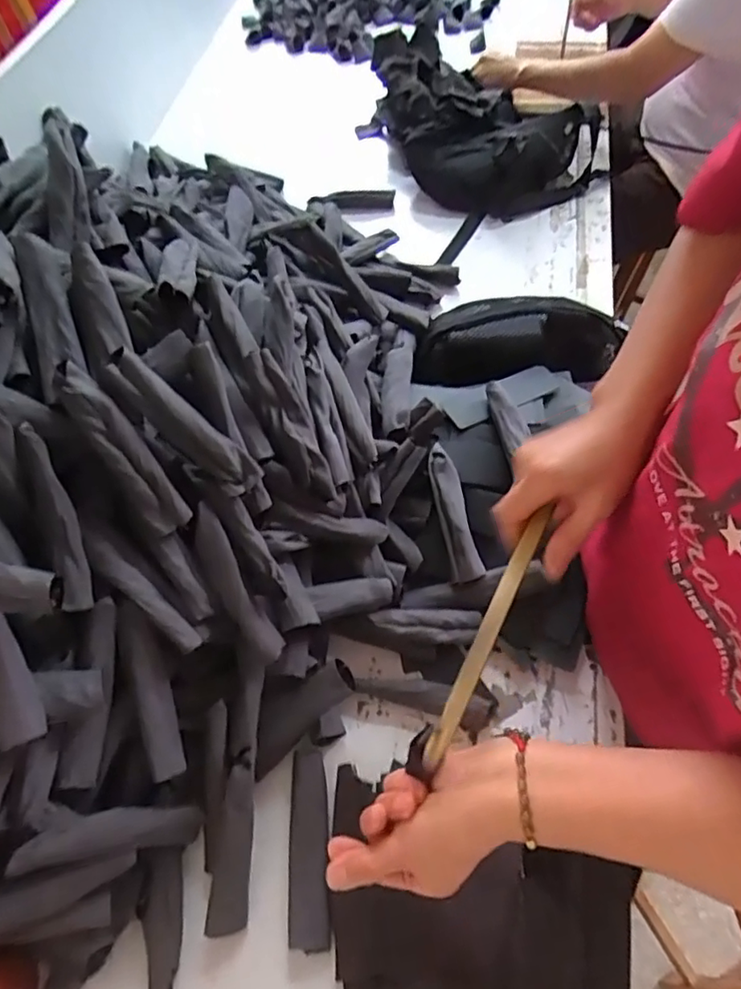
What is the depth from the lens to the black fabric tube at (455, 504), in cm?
61.5
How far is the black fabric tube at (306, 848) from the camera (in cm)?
51.8
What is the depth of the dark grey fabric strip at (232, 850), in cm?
50.2
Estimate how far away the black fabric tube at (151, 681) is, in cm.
49.9
